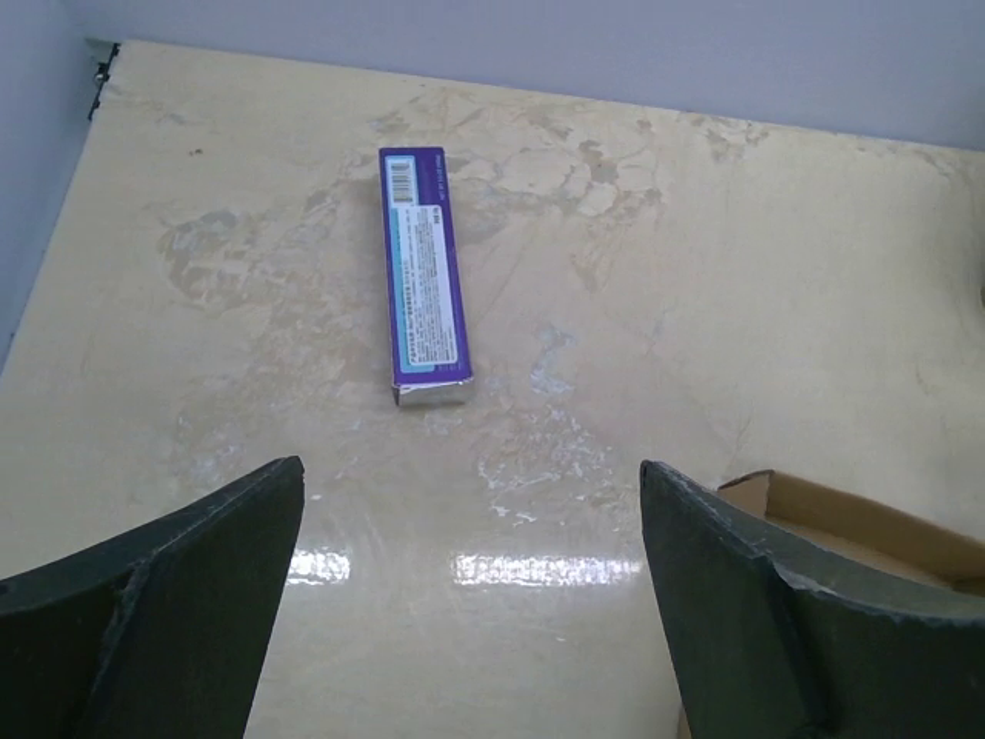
What's the spacing between the jaw tips and the box @ 867,531? Report lengths in inches. Tell me briefly.
Around 13.9 in to the box @ 867,531.
Moving forward 20 in along where it's aimed, does the hand stay short of the purple pack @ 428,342?
No
How far does the purple pack sit to either side of the jaws? Report lengths in inches. Tell me briefly.
Something like 1.4 in left.
